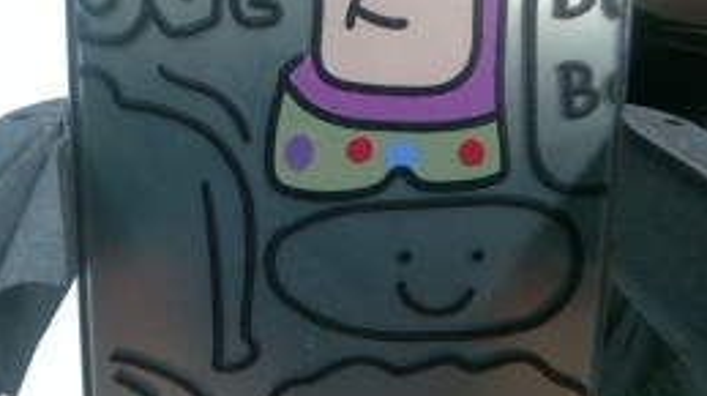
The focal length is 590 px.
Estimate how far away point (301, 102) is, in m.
0.072
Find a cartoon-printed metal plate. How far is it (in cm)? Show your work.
Pixel: (345, 15)
Edges: (77, 169), (607, 169)
Span in pixels = 607 - 77 = 530 px
Actual span ~ 6.8 cm
Distance = focal length * actual span / span in pixels = 590 * 6.8 / 530 = 7.6 cm
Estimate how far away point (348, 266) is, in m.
0.077
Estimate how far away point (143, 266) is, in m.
0.077
